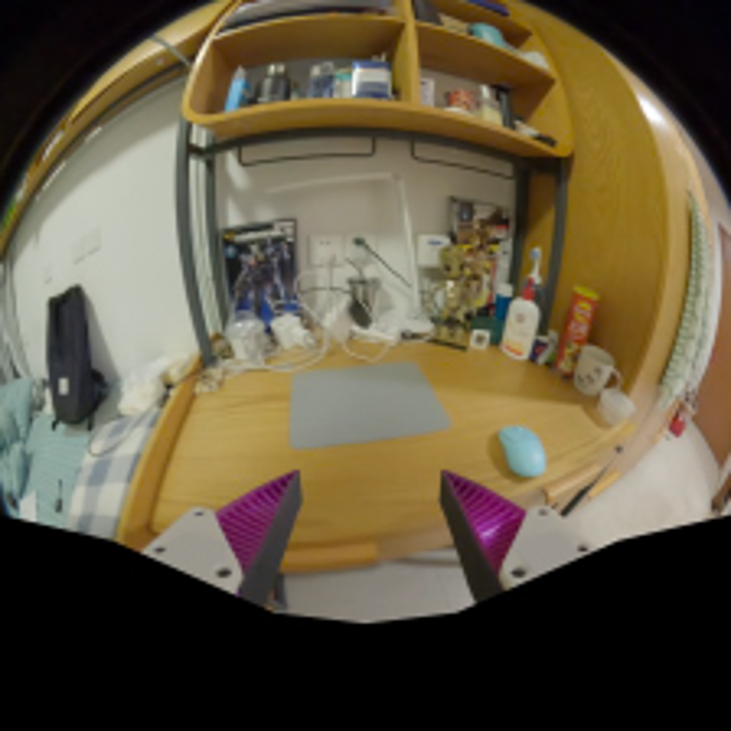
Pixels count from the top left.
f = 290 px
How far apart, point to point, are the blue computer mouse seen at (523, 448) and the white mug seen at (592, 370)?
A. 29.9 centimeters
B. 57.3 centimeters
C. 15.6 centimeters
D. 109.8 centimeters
A.
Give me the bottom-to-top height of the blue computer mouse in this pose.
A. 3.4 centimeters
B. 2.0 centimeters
A.
